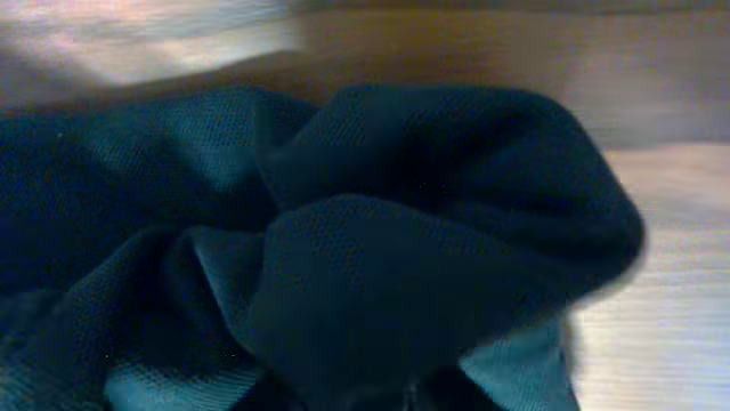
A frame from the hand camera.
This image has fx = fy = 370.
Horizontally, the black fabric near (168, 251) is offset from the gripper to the left.
